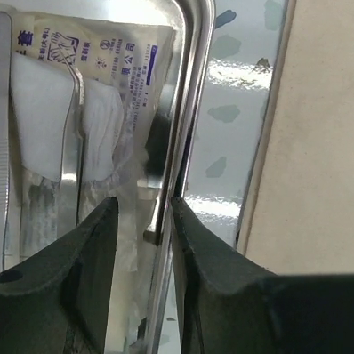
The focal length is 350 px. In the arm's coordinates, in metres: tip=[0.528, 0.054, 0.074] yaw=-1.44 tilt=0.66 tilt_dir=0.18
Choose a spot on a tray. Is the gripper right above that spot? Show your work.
Tray: at (198, 61)
Spot straight below the gripper: (152, 168)
Error right in the picture ≈ 0.022 m
Error up in the picture ≈ 0.059 m
Picture right, in the arm's axes = (cos(yaw), sin(yaw)) = (cos(-1.44), sin(-1.44)) = (0.130, -0.991)
Picture up, in the arm's axes = (-sin(yaw), cos(yaw)) = (0.991, 0.130)
Move = error right · picture right + error up · picture up = 0.022 · (0.130, -0.991) + 0.059 · (0.991, 0.130) = (0.061, -0.014) m
New position = tip + move = (0.528, 0.054) + (0.061, -0.014) = (0.589, 0.040) m
Distance to move = √(0.061² + (-0.014)²) = 0.063 m
Lined up (within 0.02 m)? 0.063 ≥ 0.02, so no
